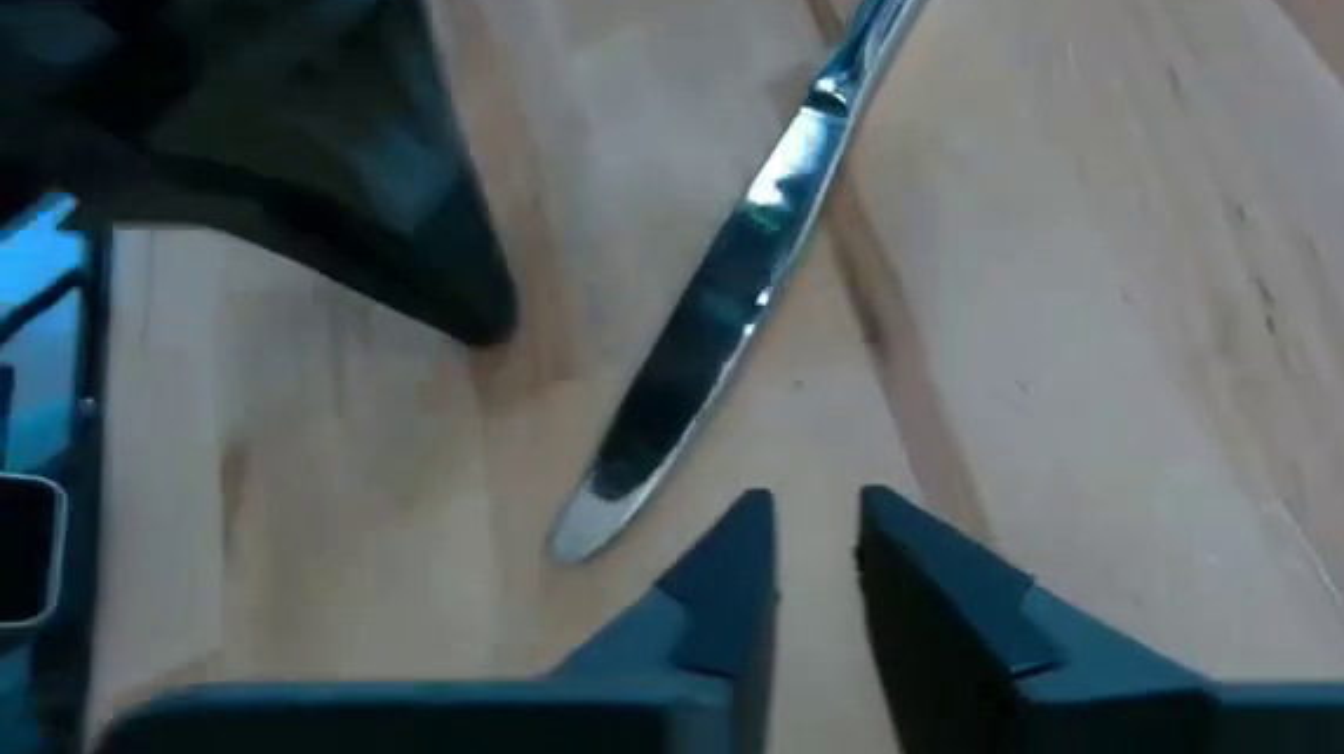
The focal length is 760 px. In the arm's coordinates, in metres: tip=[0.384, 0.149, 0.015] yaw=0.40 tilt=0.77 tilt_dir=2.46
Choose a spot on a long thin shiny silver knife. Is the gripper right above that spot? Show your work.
Long thin shiny silver knife: pixel (743, 271)
Where the gripper would land: (874, 539)
Error right in the image ≈ -0.024 m
Error up in the image ≈ 0.054 m
Image right, in the arm's axes = (cos(yaw), sin(yaw)) = (cos(0.40), sin(0.40)) = (0.921, 0.389)
Image up, in the arm's axes = (-sin(yaw), cos(yaw)) = (-0.389, 0.921)
Move = error right · image right + error up · image up = -0.024 · (0.921, 0.389) + 0.054 · (-0.389, 0.921) = (-0.043, 0.040) m
Goal = tip + move = (0.384, 0.149) + (-0.043, 0.040) = (0.341, 0.189) m
Length of the move = √((-0.043)² + 0.040²) = 0.059 m
Lined up (within 0.02 m)? 0.059 ≥ 0.02, so no
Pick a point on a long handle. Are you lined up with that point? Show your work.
Long handle: pixel (889, 3)
Where the gripper would land: (874, 539)
Error right in the image ≈ 0.008 m
Error up in the image ≈ 0.109 m
Image right, in the arm's axes = (cos(yaw), sin(yaw)) = (cos(0.40), sin(0.40)) = (0.921, 0.389)
Image up, in the arm's axes = (-sin(yaw), cos(yaw)) = (-0.389, 0.921)
Move = error right · image right + error up · image up = 0.008 · (0.921, 0.389) + 0.109 · (-0.389, 0.921) = (-0.035, 0.104) m
Goal = tip + move = (0.384, 0.149) + (-0.035, 0.104) = (0.349, 0.253) m
Length of the move = √((-0.035)² + 0.104²) = 0.110 m
Lined up (within 0.02 m)? 0.110 ≥ 0.02, so no
